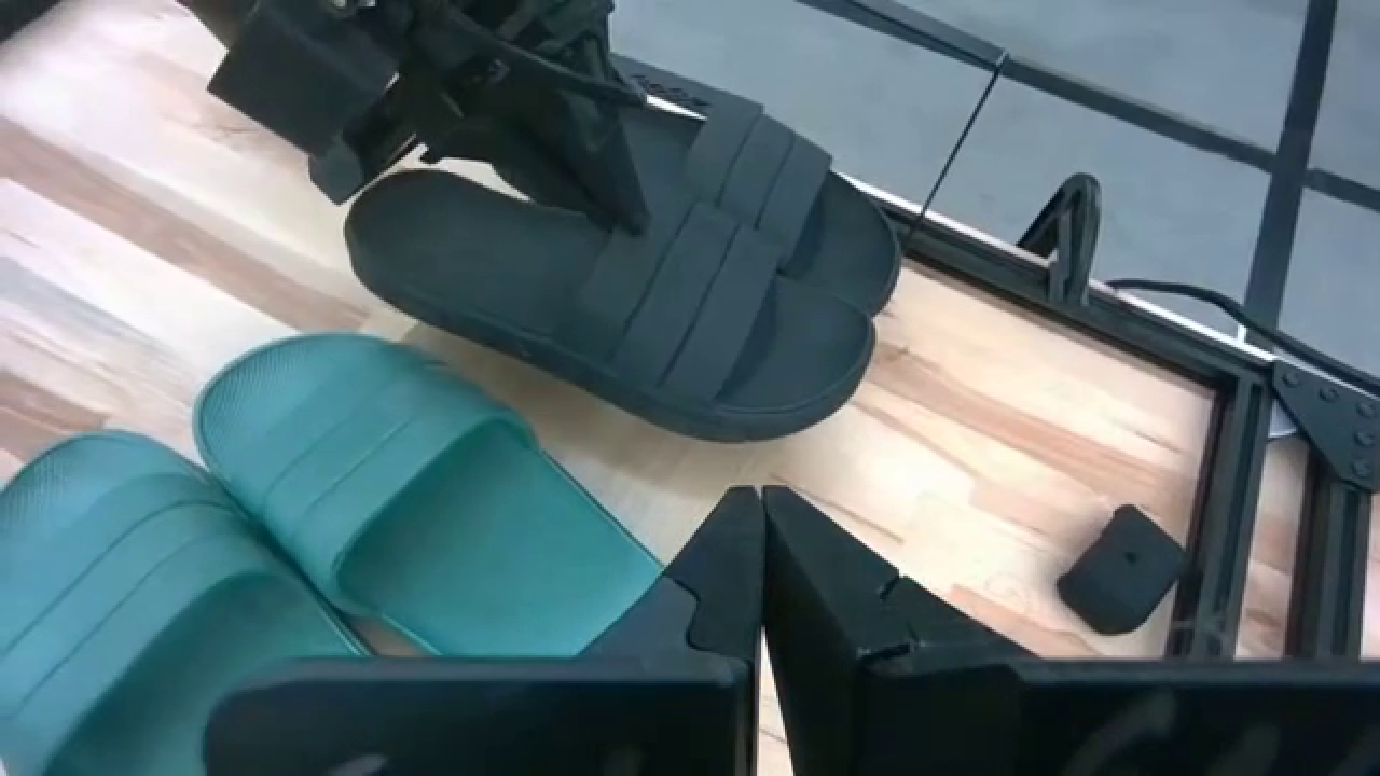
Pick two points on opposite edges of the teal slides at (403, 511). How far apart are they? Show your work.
Actual size ≈ 9.5 cm
Opposite edges: (320, 592), (509, 409)
Apparent size = √((509 - 320)² + (592 - 409)²) = 263 px
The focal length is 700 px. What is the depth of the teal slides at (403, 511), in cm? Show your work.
Depth = focal length × actual size / apparent size = 700 × 9.5 / 263 = 25.3 cm
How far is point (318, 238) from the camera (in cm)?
43.9
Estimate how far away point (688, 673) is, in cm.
3.5
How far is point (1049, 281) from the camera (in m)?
0.433
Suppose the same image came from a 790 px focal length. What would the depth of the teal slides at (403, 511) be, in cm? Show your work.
Depth = focal length × actual size / apparent size = 790 × 9.5 / 263 = 28.5 cm
